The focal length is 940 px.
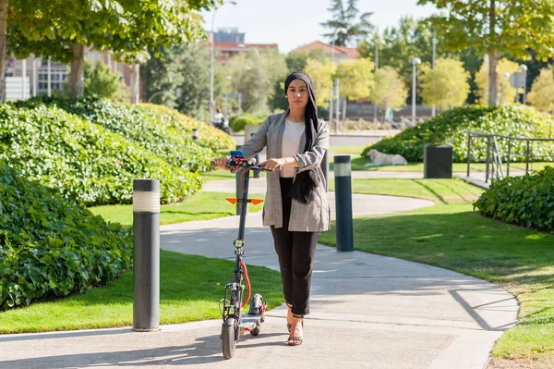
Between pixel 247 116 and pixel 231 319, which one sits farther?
pixel 247 116

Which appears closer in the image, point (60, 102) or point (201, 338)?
point (201, 338)

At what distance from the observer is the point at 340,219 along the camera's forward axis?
10.2 meters

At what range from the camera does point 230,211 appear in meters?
14.7

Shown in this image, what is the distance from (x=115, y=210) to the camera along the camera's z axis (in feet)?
46.8

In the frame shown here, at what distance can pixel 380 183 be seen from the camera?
66.0 feet

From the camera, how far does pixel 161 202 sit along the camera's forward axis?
1555 centimetres

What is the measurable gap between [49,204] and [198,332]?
2984 millimetres

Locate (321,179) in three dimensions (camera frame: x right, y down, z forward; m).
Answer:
(0.29, -0.03, 6.06)

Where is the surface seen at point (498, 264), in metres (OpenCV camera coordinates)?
(2.18, 0.79, 9.27)

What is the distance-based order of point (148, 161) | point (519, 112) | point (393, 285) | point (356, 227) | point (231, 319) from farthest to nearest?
1. point (519, 112)
2. point (148, 161)
3. point (356, 227)
4. point (393, 285)
5. point (231, 319)

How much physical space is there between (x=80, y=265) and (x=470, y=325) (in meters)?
3.04

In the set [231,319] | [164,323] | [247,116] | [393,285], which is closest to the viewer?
[231,319]

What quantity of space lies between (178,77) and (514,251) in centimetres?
6304

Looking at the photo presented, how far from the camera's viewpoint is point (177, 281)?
811 centimetres

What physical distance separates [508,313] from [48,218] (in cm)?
402

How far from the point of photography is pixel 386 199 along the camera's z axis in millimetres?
16938

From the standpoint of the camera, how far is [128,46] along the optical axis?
23.0 metres

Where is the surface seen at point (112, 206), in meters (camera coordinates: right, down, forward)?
(-2.58, 0.35, 14.71)

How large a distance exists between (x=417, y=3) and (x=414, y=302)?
2318 centimetres

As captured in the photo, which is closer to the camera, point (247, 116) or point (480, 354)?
point (480, 354)

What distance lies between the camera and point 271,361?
5.59 meters

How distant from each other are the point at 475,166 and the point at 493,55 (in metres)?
5.62
